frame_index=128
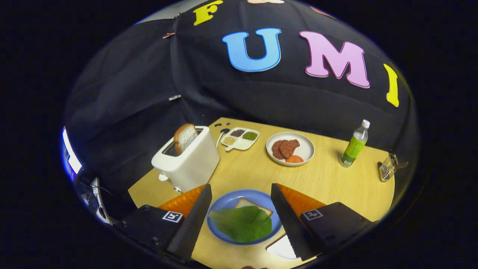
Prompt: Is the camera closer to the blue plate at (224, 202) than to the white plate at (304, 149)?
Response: Yes.

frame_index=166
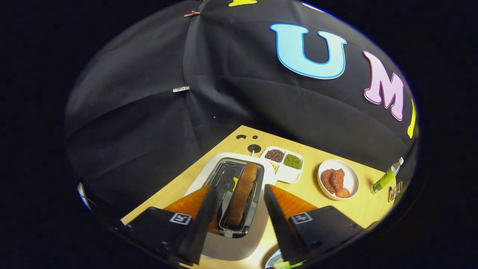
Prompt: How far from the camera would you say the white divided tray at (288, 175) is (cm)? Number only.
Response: 33.6

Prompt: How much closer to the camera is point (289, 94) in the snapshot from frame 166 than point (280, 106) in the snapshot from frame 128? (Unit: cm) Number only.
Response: 14.3

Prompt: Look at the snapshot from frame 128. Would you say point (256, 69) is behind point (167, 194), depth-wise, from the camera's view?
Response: Yes.

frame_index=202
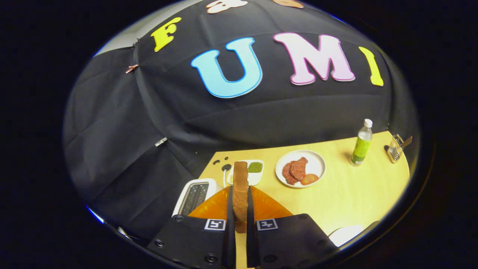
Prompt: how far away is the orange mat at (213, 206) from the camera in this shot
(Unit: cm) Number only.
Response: 9.4

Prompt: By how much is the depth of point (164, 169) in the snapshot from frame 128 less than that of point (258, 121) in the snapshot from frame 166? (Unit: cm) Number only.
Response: 35.9

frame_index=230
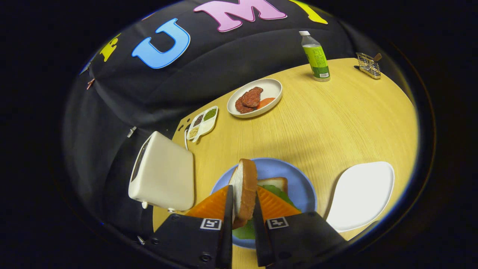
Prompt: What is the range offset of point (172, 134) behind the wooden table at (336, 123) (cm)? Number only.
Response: 58.4

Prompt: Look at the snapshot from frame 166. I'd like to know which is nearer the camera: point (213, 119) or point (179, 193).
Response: point (179, 193)

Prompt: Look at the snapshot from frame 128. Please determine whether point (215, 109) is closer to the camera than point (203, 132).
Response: No.

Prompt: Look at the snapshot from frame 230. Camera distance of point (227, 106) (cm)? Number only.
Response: 39.8

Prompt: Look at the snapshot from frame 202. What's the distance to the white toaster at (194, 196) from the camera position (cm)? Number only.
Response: 28.2

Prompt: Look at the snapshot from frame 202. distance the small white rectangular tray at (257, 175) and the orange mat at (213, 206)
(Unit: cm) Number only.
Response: 38.6

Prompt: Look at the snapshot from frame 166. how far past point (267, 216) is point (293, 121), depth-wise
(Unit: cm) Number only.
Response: 38.4

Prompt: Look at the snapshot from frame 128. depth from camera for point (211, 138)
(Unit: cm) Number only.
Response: 38.3

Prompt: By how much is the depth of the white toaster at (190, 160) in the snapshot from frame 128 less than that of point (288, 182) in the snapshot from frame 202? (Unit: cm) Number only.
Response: 9.7

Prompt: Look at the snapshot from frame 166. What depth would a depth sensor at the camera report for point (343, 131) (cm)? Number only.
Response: 39.0

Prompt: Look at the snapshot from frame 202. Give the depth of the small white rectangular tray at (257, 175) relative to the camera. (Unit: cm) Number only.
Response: 45.8

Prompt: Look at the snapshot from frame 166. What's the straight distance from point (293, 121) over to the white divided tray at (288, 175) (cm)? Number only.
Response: 28.3

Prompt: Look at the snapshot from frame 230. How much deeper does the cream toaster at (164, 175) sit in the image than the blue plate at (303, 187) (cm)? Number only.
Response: 4.6

